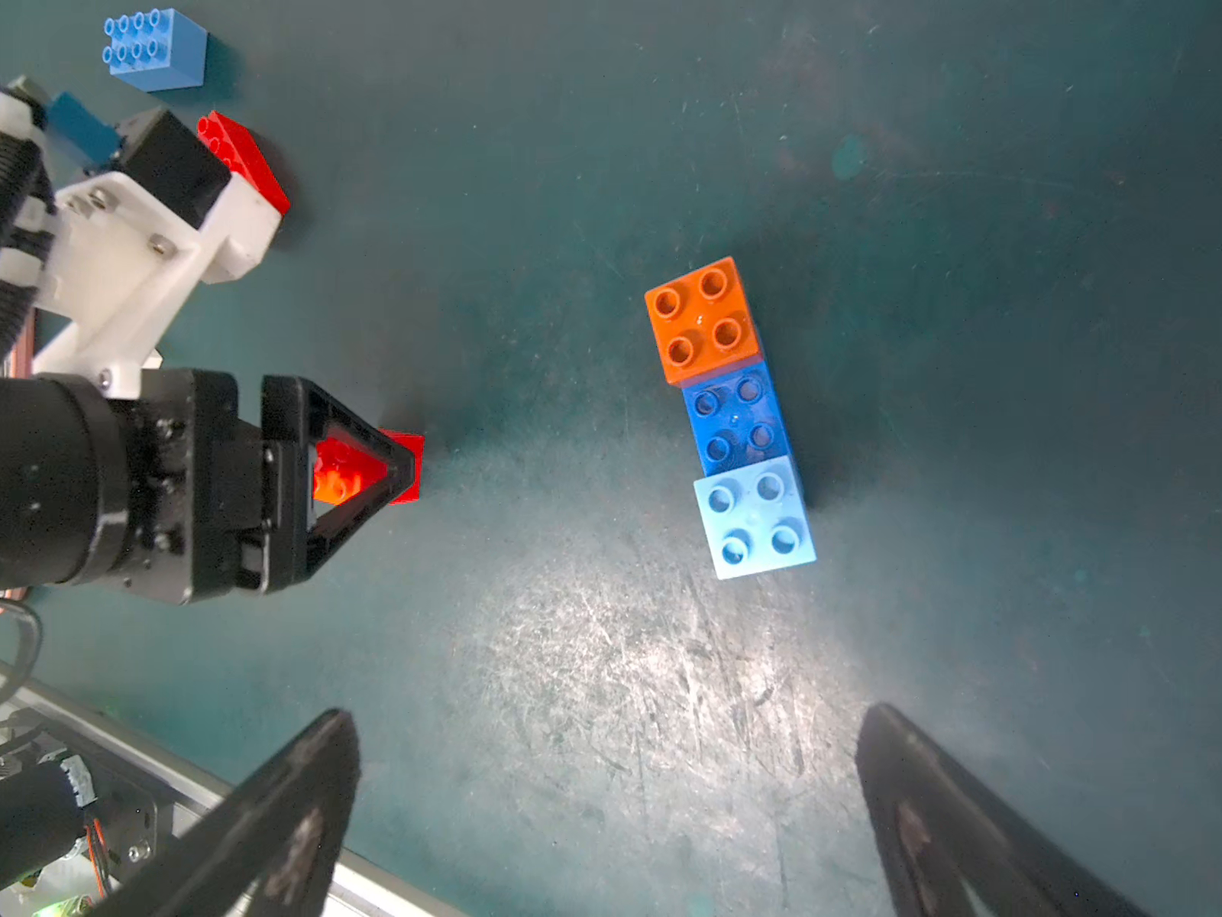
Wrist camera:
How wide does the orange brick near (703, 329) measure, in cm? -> Around 3.1 cm, I'd say.
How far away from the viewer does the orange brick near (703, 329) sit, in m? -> Maybe 0.174 m.
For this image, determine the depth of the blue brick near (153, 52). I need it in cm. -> The blue brick near (153, 52) sits about 31.6 cm away.
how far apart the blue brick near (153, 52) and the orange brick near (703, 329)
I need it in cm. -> Just about 38.9 cm.
